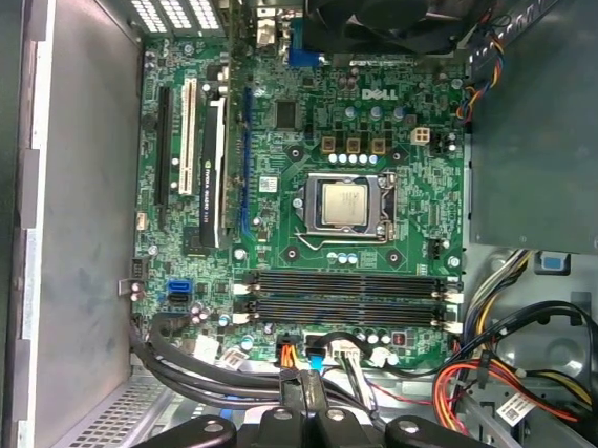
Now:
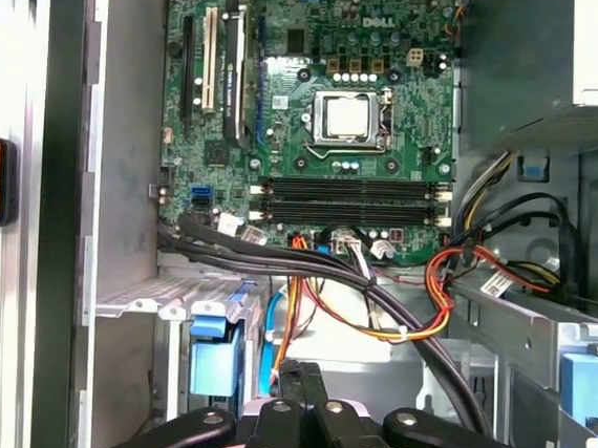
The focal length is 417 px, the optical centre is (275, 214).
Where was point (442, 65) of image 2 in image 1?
[451, 147]
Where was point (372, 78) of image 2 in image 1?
[373, 159]
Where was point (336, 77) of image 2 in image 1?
[331, 157]
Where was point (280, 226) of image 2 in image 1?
[268, 327]
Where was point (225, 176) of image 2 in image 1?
[206, 268]
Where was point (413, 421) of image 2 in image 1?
on the gripper
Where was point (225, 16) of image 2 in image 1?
[205, 87]
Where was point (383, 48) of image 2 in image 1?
[385, 124]
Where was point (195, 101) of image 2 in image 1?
[172, 184]
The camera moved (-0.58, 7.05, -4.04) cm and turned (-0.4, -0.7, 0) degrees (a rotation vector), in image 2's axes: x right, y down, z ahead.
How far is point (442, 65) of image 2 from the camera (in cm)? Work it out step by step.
Match in image 1: (451, 147)
Lens distortion: small
Without the rotation = (451, 147) rotated by (0.4, 0.7, 0) degrees = (457, 144)
Disparity in y = 144 - 65 = 79 px
Pixels from centre = 144 - 214 = -70 px
Depth = (focal length * move down - pixels from centre * move ahead) / disparity = (417 * 7.05 - (-70) * (-4.04)) / 79 = (2939.85 - 282.8) / 79 = 2657.05 / 79 = 33.6 cm
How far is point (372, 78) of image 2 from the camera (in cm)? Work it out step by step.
Match in image 1: (373, 159)
Lens distortion: small
Without the rotation = (373, 159) rotated by (0.4, 0.7, 0) degrees = (378, 156)
Disparity in y = 156 - 78 = 78 px
Pixels from centre = 156 - 214 = -58 px
Depth = (focal length * move down - pixels from centre * move ahead) / disparity = (417 * 7.05 - (-58) * (-4.04)) / 78 = (2939.85 - 234.32) / 78 = 2705.53 / 78 = 34.7 cm
